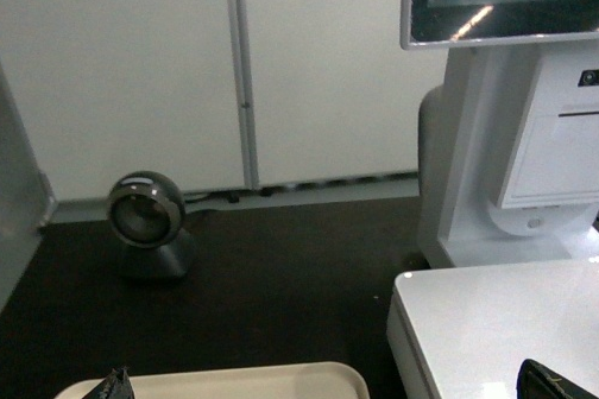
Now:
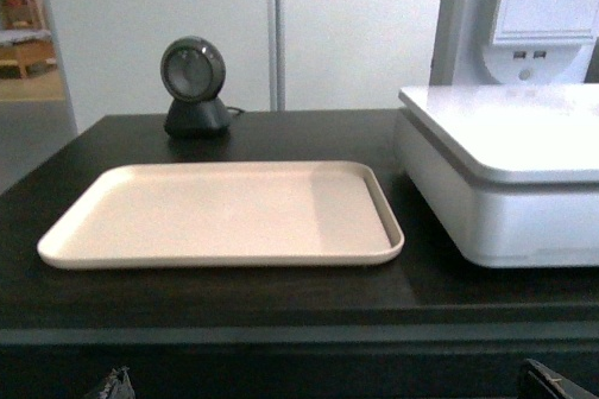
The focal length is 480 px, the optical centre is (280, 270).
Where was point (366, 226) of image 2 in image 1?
out of view
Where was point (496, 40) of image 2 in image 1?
[505, 205]
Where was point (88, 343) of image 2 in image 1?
out of view
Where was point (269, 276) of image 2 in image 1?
out of view
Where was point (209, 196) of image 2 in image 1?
out of view
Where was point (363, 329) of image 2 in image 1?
out of view
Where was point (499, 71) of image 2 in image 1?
[506, 221]
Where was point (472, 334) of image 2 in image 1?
out of view
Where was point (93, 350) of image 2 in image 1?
out of view
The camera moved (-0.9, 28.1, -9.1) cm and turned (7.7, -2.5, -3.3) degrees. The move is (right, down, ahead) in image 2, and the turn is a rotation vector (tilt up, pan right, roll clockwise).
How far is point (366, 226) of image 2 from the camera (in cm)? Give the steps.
In image 1: out of view, so can't triangulate
Depth ≈ 43.1 cm
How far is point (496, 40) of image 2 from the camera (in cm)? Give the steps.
In image 1: (505, 205)
Lens distortion: small
With the camera's turn undone = (505, 205) rotated by (-7.7, 2.5, 3.3) degrees = (531, 283)
Disparity in y = 283 - 40 = 243 px
Pixels from centre = 283 - 270 = 13 px
Depth = (focal length * move down - pixels from centre * move ahead) / disparity = (480 * 28.1 - 13 * (-9.1)) / 243 = (13488 - (-118.3)) / 243 = 13606.3 / 243 = 56.0 cm
